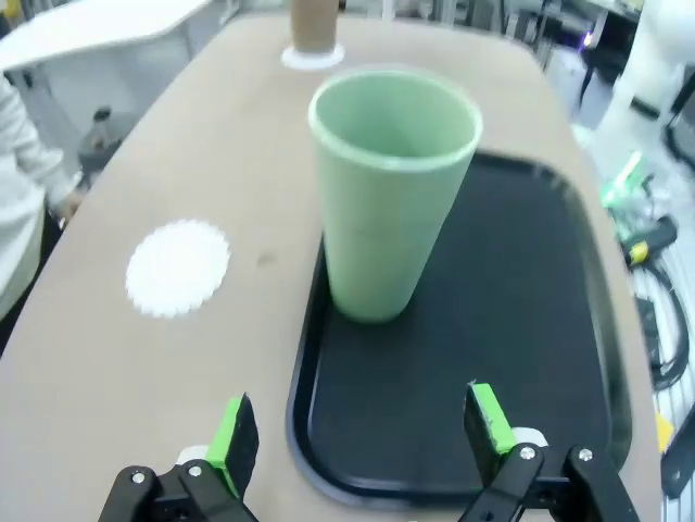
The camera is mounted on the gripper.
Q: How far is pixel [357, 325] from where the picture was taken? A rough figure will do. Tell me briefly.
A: Somewhere near 29 centimetres.
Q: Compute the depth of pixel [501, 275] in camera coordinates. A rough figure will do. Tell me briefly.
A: 32 centimetres or so.
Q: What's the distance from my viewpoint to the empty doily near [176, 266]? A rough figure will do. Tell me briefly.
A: Depth: 32 centimetres.
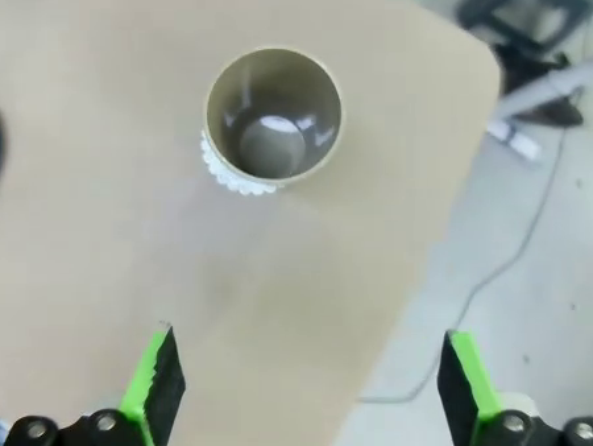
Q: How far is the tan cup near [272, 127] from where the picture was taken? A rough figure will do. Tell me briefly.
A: Somewhere near 43 centimetres.
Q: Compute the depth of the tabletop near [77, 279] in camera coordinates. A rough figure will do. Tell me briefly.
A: 43 centimetres or so.
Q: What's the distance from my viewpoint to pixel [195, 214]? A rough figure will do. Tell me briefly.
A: Depth: 43 centimetres.
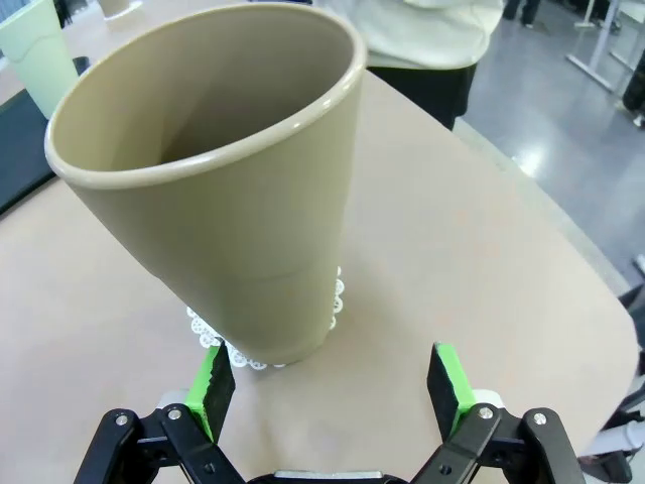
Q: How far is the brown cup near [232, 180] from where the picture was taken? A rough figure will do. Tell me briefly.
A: Somewhere near 6 centimetres.
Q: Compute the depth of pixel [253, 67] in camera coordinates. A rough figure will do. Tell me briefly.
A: 11 centimetres or so.
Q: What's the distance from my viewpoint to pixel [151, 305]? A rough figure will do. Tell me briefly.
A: Depth: 22 centimetres.
